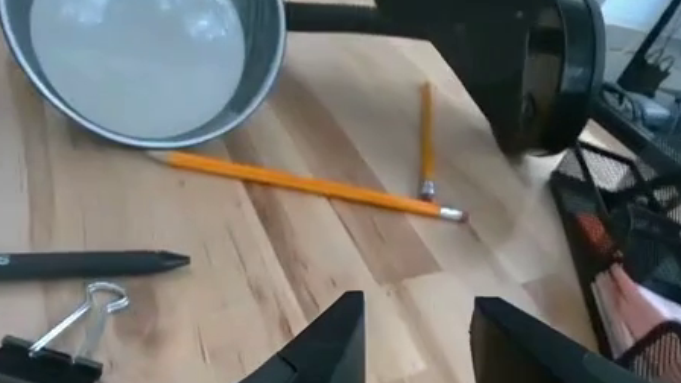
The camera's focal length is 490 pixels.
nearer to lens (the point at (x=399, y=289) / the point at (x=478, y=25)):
the point at (x=478, y=25)
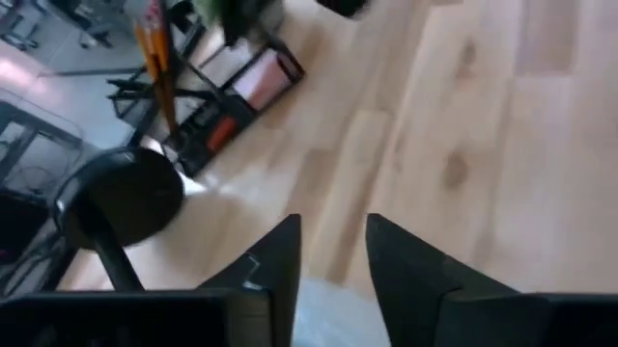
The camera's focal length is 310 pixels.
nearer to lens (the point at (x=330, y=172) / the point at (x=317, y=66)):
the point at (x=330, y=172)
